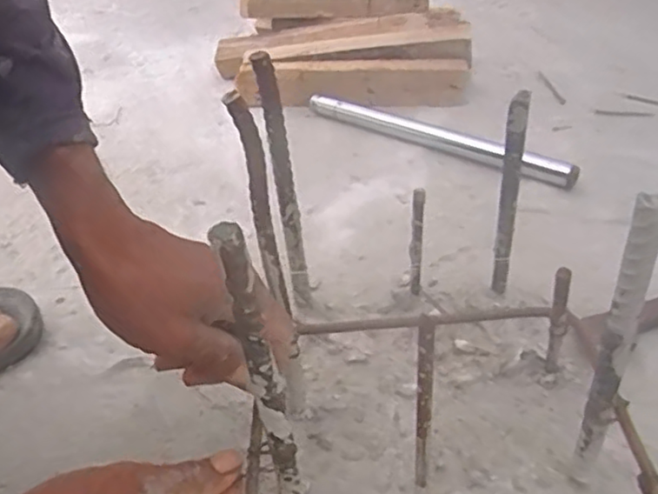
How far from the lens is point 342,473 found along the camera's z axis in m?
0.437

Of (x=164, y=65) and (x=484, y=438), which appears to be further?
(x=164, y=65)

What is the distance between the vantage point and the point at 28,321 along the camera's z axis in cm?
56.2

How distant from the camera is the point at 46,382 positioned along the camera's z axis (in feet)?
1.744

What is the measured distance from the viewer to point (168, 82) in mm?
1065

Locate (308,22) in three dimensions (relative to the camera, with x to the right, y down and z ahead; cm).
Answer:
(-3.3, -35.5, 100.8)

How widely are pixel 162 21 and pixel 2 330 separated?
1008mm

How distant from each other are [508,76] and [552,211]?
0.405 m

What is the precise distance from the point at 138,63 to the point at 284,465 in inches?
37.18

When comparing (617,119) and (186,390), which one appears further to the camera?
(617,119)

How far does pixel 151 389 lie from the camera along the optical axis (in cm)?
51.6

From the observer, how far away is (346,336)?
1.775ft

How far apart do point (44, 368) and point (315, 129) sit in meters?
0.467

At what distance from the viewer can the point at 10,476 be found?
0.458m

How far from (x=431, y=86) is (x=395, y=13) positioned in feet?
0.620

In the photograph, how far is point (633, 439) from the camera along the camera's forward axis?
346mm

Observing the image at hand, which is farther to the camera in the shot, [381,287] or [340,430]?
[381,287]

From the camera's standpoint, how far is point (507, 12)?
127.4cm

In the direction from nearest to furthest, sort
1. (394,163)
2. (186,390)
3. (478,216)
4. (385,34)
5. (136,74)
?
(186,390) < (478,216) < (394,163) < (385,34) < (136,74)

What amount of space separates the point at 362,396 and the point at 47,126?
0.948 feet

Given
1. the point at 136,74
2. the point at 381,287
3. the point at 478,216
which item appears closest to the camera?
the point at 381,287

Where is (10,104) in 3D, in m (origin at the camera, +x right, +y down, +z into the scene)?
(-0.165, -0.074, 0.337)

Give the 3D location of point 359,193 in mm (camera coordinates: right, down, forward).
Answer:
(36, -62, 735)
